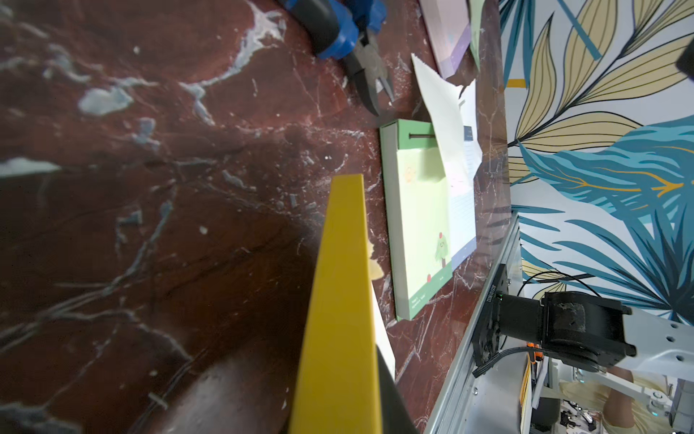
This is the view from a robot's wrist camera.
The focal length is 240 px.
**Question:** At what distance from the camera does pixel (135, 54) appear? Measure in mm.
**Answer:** 81

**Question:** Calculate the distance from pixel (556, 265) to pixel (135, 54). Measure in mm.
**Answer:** 833

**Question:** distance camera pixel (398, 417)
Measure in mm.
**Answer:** 61

